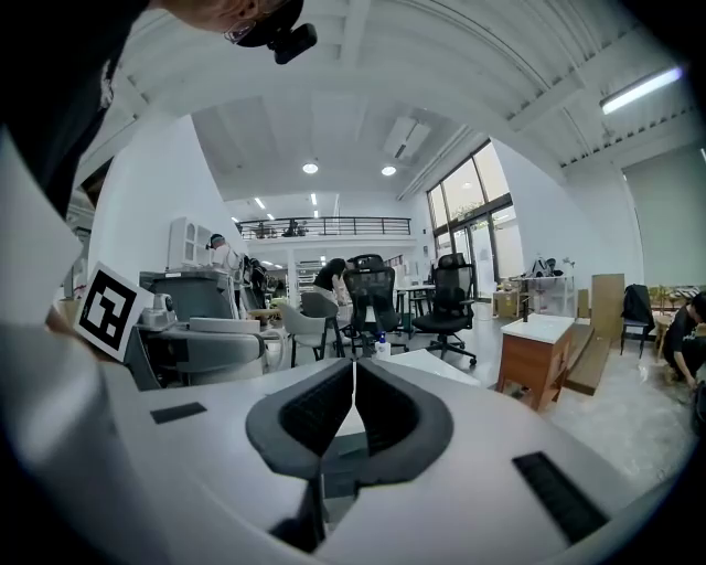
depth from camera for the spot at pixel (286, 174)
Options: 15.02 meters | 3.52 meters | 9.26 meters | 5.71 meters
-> 5.71 meters
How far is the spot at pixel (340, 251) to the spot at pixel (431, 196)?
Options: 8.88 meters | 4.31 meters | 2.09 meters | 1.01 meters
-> 4.31 meters
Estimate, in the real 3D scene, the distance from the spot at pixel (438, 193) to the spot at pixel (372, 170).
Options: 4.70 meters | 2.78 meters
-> 2.78 meters
